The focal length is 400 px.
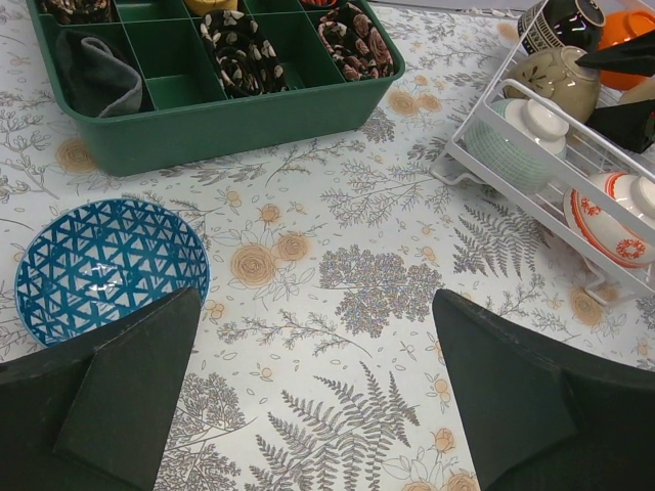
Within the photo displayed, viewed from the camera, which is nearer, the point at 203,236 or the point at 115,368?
the point at 115,368

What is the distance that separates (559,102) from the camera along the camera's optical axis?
43.4 centimetres

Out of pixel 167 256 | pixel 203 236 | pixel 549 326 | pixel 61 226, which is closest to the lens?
pixel 61 226

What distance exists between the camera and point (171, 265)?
0.315 m

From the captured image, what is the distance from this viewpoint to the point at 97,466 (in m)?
0.083

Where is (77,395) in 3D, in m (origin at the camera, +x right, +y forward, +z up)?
(-0.046, 0.076, -0.028)

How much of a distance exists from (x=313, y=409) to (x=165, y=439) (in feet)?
0.703

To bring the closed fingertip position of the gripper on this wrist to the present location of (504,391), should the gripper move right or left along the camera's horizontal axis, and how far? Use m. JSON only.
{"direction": "right", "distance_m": 0.045}

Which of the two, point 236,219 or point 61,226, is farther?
point 236,219

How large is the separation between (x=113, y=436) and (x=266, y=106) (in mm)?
300

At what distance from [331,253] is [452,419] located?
0.595 feet

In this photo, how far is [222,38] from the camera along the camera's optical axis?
0.377 meters

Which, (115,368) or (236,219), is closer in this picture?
(115,368)

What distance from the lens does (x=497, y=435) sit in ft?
0.320

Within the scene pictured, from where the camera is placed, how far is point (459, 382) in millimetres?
125

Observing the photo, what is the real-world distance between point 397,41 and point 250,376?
0.474 metres

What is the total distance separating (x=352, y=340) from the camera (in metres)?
0.351

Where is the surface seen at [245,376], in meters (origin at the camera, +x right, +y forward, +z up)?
(-0.058, 0.314, -0.100)

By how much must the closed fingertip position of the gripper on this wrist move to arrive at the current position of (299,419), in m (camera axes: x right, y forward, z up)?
(-0.014, 0.163, -0.115)

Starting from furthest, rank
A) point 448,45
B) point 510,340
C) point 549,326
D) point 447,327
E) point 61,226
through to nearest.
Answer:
point 448,45 > point 549,326 > point 61,226 > point 447,327 > point 510,340

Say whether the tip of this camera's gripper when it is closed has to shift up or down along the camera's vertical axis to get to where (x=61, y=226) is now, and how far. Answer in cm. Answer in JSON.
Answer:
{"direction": "up", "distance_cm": 3.4}

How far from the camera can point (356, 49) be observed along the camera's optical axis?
1.399ft

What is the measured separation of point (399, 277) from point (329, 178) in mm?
124

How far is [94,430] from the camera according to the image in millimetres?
82

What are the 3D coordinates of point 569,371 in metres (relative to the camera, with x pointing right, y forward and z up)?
(0.046, 0.073, -0.023)

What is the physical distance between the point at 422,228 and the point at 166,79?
1.000ft

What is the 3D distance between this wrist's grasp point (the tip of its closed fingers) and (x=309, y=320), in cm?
20.3
